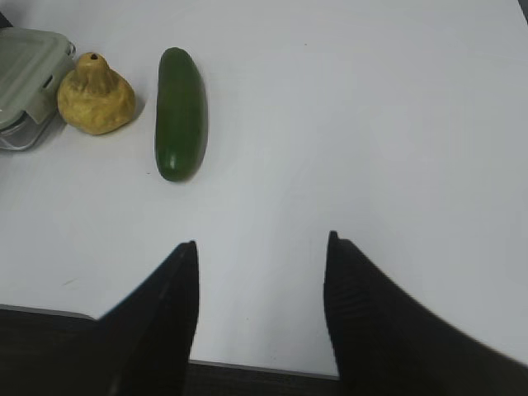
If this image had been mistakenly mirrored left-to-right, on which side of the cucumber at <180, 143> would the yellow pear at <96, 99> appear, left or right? right
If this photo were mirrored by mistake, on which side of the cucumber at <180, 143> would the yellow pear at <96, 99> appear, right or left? right
